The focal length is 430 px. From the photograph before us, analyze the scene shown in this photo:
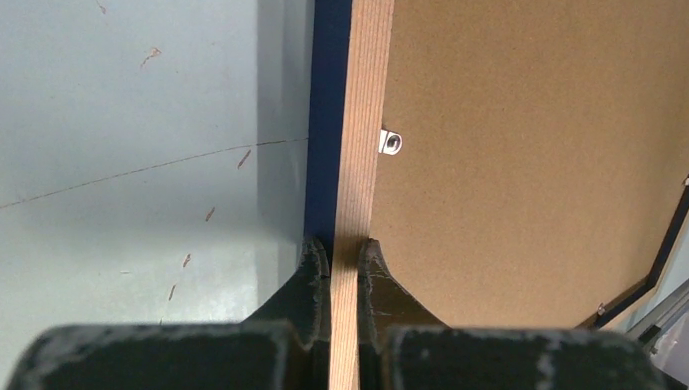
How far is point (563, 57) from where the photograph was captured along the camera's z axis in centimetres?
19.7

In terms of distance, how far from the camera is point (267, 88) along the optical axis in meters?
0.126

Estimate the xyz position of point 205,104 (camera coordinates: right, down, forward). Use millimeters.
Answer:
(-37, -24, 117)

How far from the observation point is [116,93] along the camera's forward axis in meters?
0.103

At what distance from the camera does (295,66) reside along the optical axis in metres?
0.128

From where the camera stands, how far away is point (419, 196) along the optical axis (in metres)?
0.168

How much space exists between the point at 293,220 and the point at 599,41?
18.2 cm

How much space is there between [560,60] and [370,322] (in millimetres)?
174

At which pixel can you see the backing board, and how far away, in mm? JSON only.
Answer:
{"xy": [546, 134], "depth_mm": 212}

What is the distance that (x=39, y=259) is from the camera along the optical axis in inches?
4.18

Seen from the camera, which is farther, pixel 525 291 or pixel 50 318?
pixel 525 291

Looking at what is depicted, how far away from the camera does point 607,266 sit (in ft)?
1.128

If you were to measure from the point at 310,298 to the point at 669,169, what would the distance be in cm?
39.5

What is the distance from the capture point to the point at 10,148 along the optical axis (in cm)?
9.5

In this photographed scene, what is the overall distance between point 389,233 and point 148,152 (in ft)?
0.296

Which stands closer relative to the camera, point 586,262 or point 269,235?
point 269,235

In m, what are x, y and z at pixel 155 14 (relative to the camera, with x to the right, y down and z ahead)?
(-0.045, -0.043, 0.102)

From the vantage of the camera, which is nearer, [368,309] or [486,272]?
[368,309]
